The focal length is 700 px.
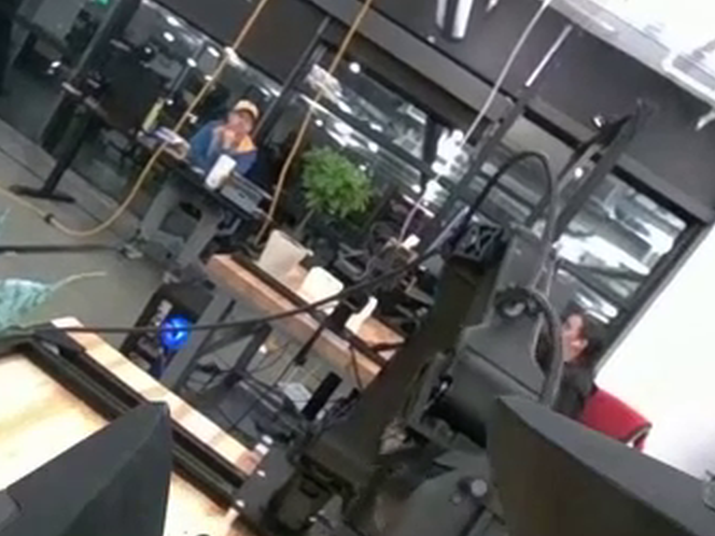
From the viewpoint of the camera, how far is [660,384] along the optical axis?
14.215 feet

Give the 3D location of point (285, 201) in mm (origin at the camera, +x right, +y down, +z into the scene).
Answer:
(-394, -351, 3710)

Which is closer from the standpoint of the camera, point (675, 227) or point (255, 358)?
point (255, 358)

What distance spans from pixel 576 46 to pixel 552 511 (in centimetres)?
487.9

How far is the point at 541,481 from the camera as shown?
91mm

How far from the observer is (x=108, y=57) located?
169.67 inches

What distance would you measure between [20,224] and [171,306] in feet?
4.869

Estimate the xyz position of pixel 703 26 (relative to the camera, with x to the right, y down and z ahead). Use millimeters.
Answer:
(1885, -1328, 4209)

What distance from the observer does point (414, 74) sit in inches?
177.45

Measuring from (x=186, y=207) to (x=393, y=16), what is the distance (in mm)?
1771

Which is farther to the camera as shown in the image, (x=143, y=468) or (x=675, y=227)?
(x=675, y=227)

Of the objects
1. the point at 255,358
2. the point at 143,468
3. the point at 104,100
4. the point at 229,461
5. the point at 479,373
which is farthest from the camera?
the point at 104,100

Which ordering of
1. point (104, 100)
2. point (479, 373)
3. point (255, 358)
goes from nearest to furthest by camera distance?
point (479, 373)
point (255, 358)
point (104, 100)

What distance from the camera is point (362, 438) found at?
0.720 meters

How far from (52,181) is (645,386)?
12.809 feet

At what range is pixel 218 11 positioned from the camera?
4440mm

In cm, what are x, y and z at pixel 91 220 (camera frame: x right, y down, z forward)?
(-175.2, -31.5, 442.1)

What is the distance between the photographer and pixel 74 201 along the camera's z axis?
14.698 ft

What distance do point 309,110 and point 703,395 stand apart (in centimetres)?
288.3

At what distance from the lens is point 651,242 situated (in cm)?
457.0

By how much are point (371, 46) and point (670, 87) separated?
183.5cm

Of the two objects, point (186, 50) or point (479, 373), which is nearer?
point (479, 373)

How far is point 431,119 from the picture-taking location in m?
4.522
